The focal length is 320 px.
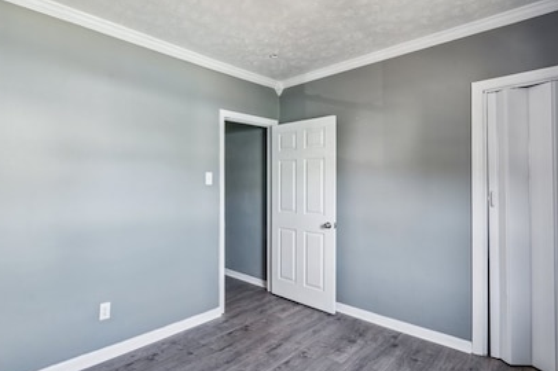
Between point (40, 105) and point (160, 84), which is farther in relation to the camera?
point (160, 84)

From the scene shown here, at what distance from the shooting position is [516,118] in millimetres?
2651

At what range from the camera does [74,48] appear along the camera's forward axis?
203 cm

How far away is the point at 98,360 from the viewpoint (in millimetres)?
2234

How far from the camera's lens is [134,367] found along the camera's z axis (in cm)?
225

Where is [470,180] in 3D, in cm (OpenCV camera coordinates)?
(142, -5, 279)

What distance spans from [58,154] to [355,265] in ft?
9.17

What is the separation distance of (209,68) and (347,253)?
7.49 feet

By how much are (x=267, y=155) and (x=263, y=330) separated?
1893 millimetres

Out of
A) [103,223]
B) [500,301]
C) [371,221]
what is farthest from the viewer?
[371,221]

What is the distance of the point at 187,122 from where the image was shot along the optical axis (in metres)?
2.82

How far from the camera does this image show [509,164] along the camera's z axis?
2.69 meters

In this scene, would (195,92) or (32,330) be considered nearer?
(32,330)

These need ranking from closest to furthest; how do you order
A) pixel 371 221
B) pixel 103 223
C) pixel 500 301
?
pixel 103 223 → pixel 500 301 → pixel 371 221

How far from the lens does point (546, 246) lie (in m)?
2.60

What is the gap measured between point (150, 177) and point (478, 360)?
284 cm

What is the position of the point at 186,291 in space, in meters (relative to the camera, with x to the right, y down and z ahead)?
(-0.87, 0.96, 2.87)

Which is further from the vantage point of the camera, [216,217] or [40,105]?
[216,217]

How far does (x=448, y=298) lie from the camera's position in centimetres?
292

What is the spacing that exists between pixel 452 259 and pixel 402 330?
0.79m

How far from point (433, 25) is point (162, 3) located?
204 cm

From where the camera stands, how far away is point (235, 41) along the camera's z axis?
8.73 ft

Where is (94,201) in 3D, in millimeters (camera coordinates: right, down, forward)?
(-1376, 116, 2170)
